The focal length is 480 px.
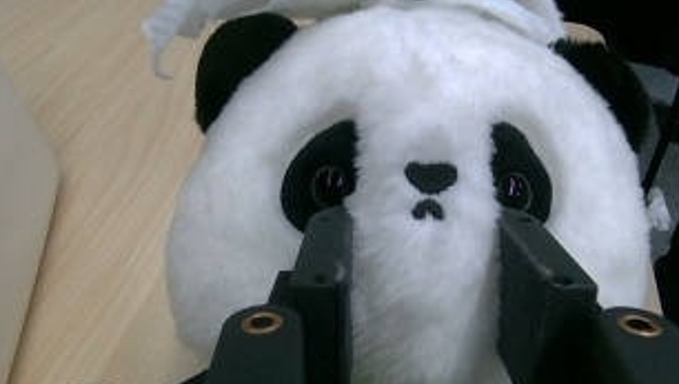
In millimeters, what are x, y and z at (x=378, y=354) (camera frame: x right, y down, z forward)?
(8, 31, 91)

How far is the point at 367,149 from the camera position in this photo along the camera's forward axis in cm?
10.3

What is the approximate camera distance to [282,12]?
145 mm

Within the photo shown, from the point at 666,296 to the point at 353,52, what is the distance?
483 mm

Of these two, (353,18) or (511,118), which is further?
(353,18)

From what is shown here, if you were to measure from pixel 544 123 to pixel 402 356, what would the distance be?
2.32 inches

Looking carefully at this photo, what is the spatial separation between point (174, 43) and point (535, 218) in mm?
416

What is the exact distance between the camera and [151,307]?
0.269 metres

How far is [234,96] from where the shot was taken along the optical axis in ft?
0.434

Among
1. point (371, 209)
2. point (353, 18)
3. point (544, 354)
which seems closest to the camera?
point (544, 354)

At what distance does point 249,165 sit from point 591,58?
9.1 centimetres

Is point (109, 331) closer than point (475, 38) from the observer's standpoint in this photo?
No

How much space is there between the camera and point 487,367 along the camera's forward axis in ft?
0.298

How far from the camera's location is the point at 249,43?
0.471 ft

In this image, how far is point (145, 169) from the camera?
0.337 meters

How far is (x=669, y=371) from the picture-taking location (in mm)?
56

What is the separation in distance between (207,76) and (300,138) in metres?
0.051

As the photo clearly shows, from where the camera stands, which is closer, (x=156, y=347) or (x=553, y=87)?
(x=553, y=87)

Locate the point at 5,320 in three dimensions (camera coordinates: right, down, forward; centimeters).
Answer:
(-15.8, 6.1, 23.7)

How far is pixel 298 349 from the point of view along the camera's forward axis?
0.063 m

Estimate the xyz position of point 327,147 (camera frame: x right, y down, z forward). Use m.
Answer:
(-0.002, -0.010, 0.107)

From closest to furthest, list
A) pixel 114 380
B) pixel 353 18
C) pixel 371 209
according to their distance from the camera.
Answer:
pixel 371 209 < pixel 353 18 < pixel 114 380

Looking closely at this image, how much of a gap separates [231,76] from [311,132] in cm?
4.6
